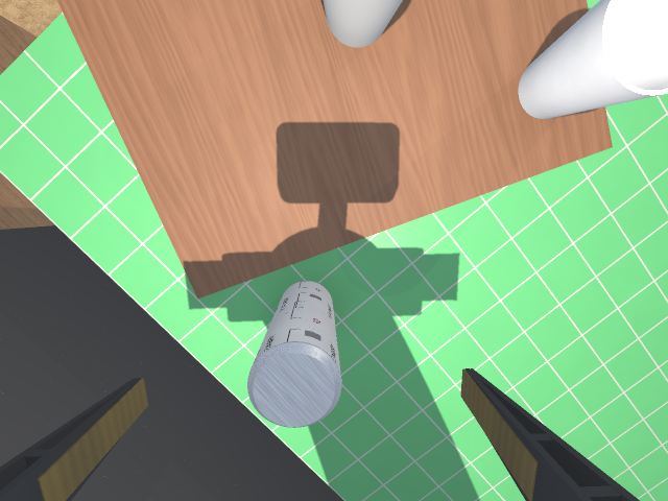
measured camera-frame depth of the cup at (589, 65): 0.18 m
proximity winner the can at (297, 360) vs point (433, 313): The can at (297, 360)
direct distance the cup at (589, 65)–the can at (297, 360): 0.26 m
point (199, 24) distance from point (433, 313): 0.35 m
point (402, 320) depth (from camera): 0.29 m
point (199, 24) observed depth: 0.24 m
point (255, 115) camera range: 0.25 m
